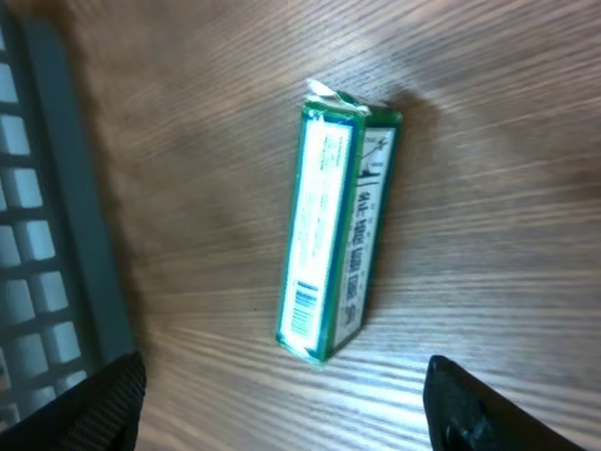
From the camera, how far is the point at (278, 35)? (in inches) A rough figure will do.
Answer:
7 inches
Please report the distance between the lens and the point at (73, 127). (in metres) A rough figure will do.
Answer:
0.30 metres
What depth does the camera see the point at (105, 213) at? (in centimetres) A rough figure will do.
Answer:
31 centimetres
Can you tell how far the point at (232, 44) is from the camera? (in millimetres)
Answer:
198 millimetres
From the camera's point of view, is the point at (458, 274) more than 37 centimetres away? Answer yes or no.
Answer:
no
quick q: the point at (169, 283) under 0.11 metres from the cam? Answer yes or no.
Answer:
no
